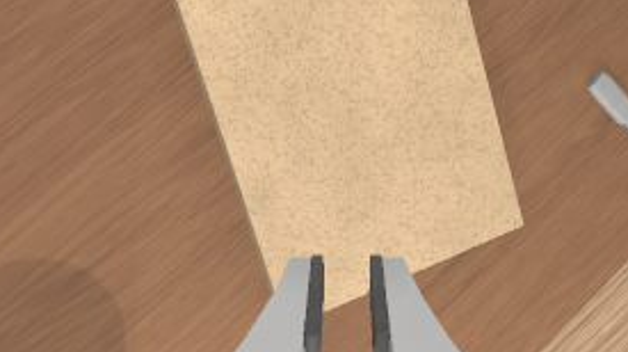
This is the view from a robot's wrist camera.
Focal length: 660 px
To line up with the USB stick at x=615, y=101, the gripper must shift right.
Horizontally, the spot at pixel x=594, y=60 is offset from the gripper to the right.
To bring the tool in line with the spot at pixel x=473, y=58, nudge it right.
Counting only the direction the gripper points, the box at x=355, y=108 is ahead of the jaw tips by 25 centimetres.
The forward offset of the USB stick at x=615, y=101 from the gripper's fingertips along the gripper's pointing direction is 32 centimetres.
